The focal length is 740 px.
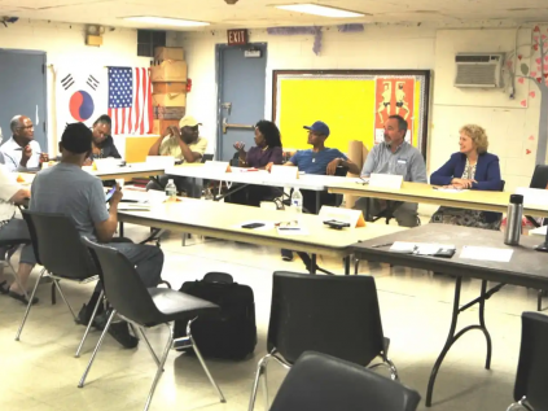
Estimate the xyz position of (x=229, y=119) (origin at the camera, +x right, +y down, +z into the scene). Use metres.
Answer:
(-0.65, -1.27, 11.07)

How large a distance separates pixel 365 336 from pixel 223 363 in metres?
1.48

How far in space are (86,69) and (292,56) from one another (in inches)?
112

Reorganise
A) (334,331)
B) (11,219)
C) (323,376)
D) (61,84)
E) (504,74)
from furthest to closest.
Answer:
(61,84)
(504,74)
(11,219)
(334,331)
(323,376)

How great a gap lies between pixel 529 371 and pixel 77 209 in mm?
2830

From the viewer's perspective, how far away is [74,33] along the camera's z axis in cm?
1011

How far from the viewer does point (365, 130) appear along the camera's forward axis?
9.46 metres

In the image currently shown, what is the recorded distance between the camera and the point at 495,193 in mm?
5873

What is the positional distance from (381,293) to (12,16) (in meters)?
6.28

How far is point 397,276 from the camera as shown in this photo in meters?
5.97

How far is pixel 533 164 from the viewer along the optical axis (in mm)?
8217

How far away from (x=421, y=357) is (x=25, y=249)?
280 cm

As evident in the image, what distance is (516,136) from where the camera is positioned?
8.29 m

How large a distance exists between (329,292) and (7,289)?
10.9 feet

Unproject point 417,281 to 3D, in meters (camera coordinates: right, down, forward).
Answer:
(1.13, 0.60, 5.81)

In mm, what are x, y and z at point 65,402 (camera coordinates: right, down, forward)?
(-963, 911, 3525)

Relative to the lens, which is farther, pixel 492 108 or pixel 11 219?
pixel 492 108

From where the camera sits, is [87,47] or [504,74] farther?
[87,47]

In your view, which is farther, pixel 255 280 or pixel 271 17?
pixel 271 17

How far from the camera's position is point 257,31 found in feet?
34.0

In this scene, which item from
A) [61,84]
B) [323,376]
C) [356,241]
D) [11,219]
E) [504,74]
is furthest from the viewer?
[61,84]

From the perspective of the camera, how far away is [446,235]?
384 centimetres

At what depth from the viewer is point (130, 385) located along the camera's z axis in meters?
3.73
